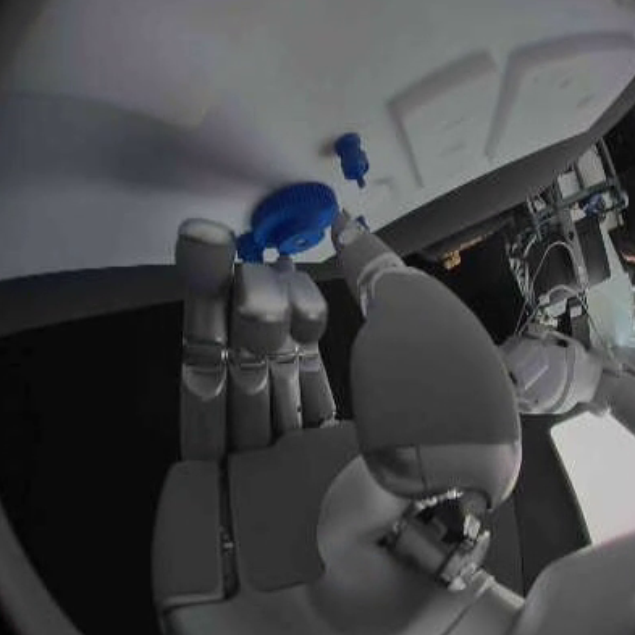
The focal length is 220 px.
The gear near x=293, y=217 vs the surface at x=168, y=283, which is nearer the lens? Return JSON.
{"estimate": "gear near x=293, y=217"}
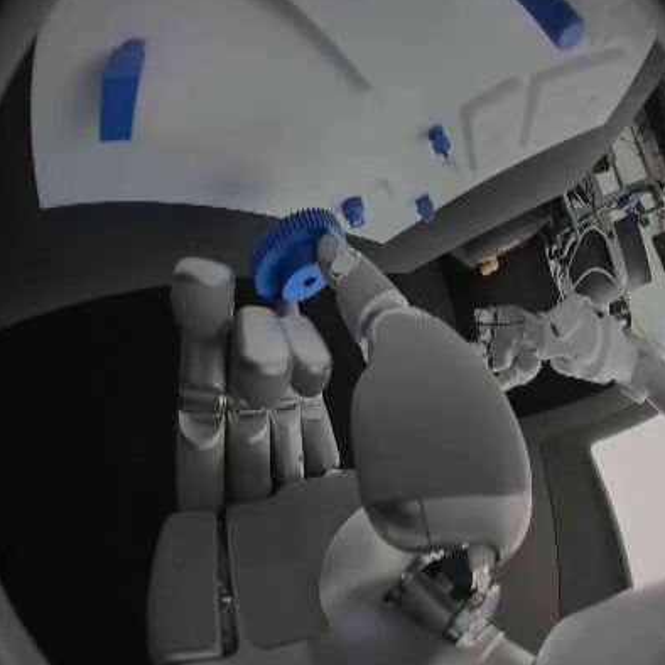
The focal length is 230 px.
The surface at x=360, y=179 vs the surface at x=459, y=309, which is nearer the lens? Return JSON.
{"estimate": "surface at x=360, y=179"}
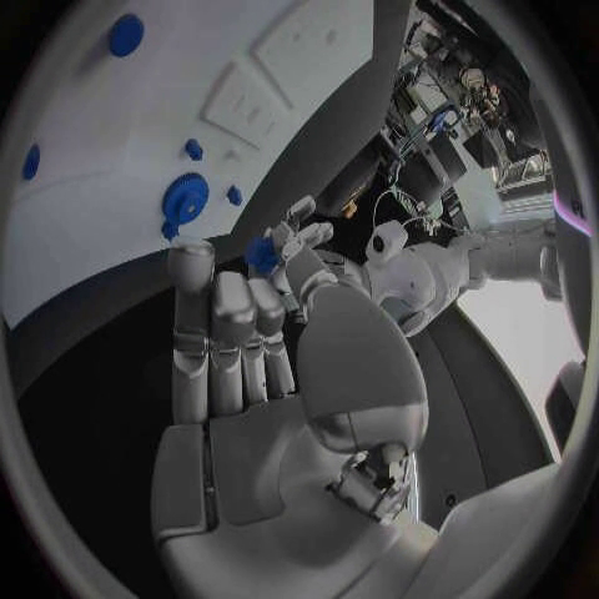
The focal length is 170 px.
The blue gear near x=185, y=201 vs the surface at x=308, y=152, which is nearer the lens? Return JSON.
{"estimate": "blue gear near x=185, y=201"}
